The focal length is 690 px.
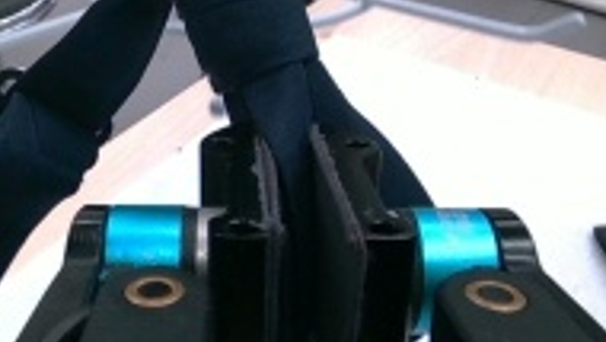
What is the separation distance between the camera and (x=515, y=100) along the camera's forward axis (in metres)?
0.52

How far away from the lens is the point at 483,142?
0.48m

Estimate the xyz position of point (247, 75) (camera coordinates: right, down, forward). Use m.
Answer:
(-0.007, -0.012, 0.088)

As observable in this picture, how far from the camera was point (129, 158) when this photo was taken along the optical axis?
19.39 inches

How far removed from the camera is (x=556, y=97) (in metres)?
0.55

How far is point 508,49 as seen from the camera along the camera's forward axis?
1.997 ft

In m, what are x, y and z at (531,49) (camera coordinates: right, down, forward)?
(0.190, -0.103, 0.609)

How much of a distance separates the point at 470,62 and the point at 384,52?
0.08 metres

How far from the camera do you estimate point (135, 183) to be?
44.7 cm

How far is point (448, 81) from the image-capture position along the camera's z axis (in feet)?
1.77

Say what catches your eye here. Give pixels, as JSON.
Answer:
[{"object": "navy bow tie", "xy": [243, 7]}]

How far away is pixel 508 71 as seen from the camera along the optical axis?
0.58m
